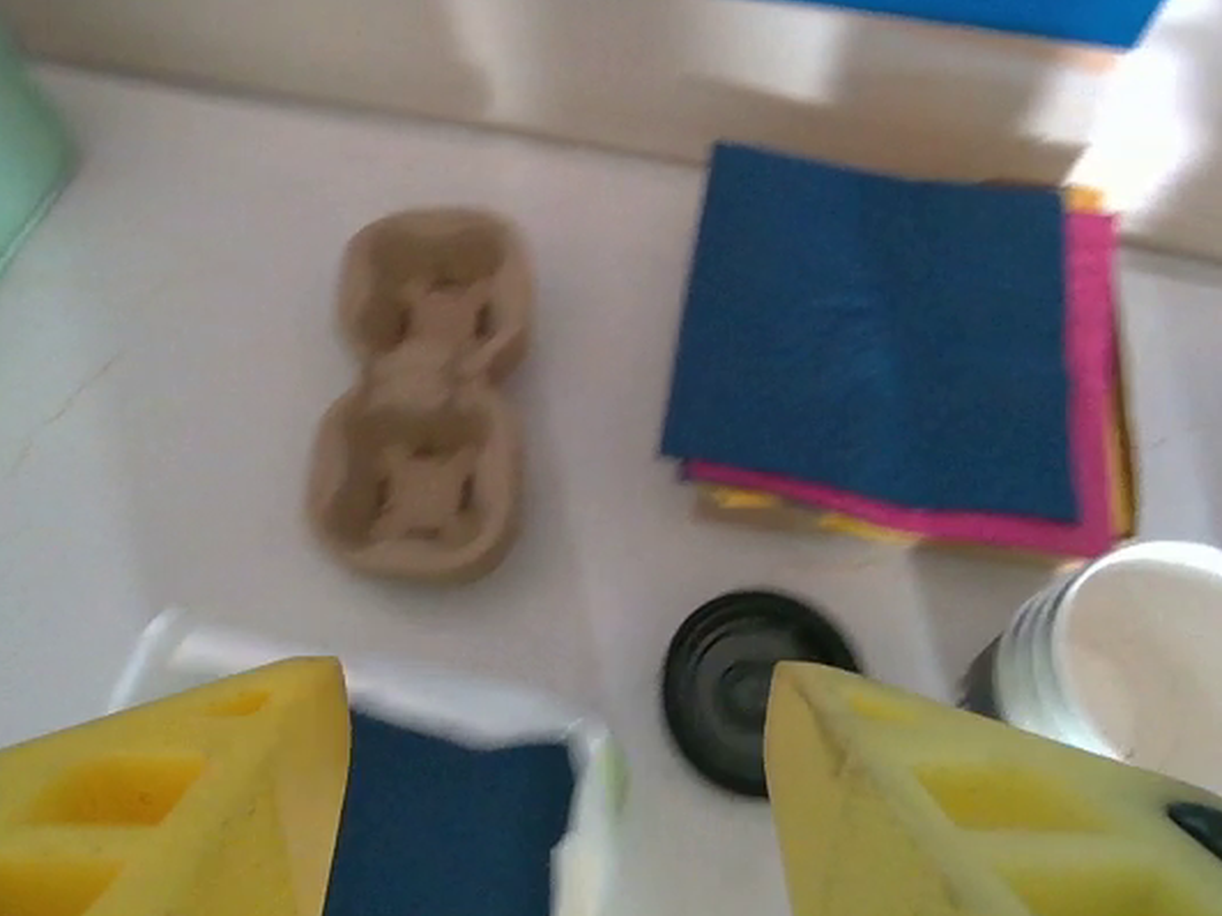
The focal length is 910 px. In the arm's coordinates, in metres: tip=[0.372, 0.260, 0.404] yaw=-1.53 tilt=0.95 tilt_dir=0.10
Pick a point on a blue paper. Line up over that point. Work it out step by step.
Blue paper: at (875, 334)
Spot straight below the gripper: (597, 785)
Error right in the image ≈ 0.142 m
Error up in the image ≈ 0.224 m
Image right, in the arm's axes = (cos(yaw), sin(yaw)) = (cos(-1.53), sin(-1.53)) = (0.041, -0.999)
Image up, in the arm's axes = (-sin(yaw), cos(yaw)) = (0.999, 0.041)
Move = error right × image right + error up × image up = 0.142 × (0.041, -0.999) + 0.224 × (0.999, 0.041) = (0.230, -0.133) m
Goal = tip + move = (0.372, 0.260) + (0.230, -0.133) = (0.602, 0.127) m
Distance to move = √(0.230² + (-0.133)²) = 0.266 m
Lined up already (within 0.02 m)? 0.266 ≥ 0.02, so no
